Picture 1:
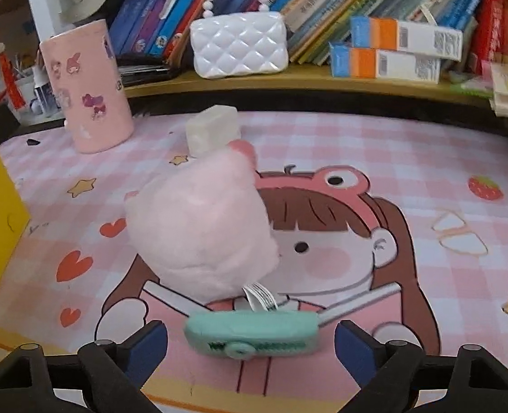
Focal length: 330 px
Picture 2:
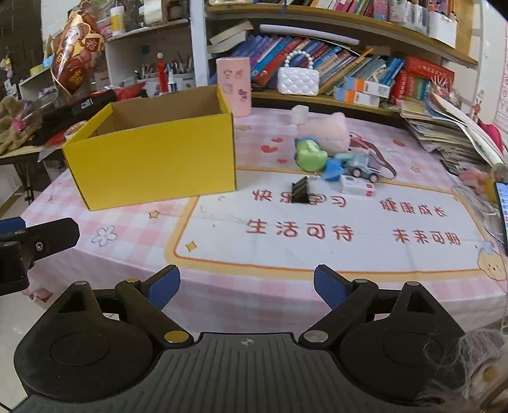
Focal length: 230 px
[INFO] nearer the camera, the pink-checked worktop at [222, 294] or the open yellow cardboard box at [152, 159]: The pink-checked worktop.
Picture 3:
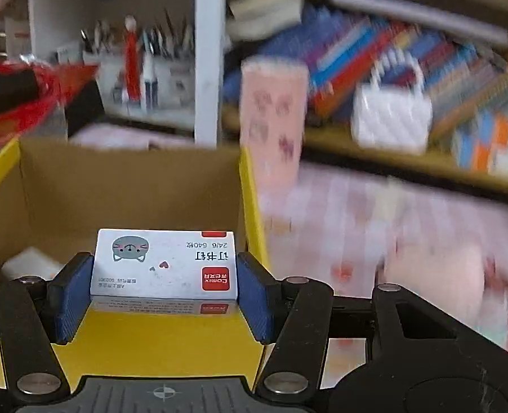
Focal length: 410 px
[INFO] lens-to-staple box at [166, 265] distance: 135 millimeters.
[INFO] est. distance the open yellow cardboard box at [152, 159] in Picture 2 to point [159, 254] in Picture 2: 121 millimeters.
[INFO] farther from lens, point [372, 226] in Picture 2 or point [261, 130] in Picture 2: Point [261, 130] in Picture 2.
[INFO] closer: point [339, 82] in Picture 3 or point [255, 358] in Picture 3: Point [255, 358] in Picture 3.
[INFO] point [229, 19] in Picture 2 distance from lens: 581 millimeters.
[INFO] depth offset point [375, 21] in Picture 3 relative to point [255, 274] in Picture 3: 478 millimeters.
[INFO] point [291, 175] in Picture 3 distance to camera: 562 millimeters.
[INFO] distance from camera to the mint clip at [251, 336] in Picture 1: 151 millimeters.
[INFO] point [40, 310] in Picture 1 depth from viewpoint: 198 millimeters.
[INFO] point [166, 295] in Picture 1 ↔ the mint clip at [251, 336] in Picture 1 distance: 75 millimeters.
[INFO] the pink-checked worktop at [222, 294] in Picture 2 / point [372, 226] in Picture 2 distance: 209 millimeters.
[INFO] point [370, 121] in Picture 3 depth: 603 millimeters.
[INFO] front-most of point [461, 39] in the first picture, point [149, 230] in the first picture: Point [149, 230] in the first picture.
